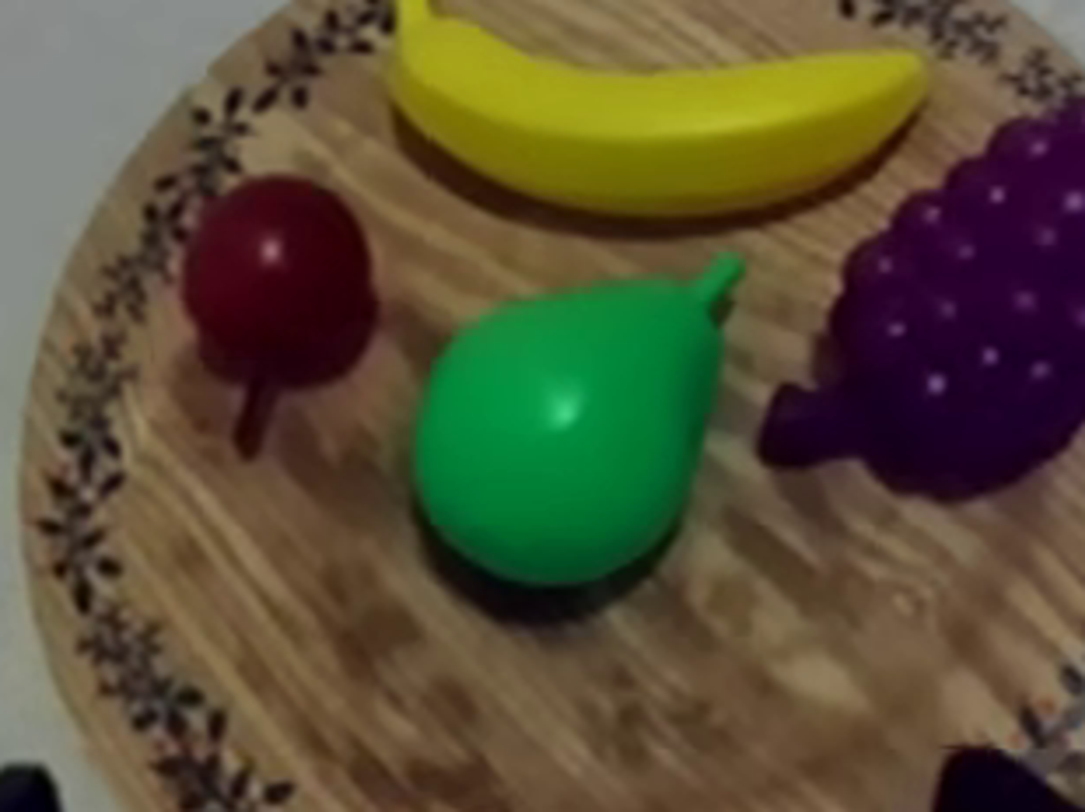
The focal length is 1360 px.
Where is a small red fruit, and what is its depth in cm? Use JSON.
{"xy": [281, 267], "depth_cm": 33.4}
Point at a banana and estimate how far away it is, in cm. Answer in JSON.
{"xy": [656, 127], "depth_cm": 33.3}
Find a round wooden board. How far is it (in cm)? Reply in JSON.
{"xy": [708, 729], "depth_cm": 32.1}
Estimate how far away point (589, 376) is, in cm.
29.2
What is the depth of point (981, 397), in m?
0.294
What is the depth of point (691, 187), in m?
0.343
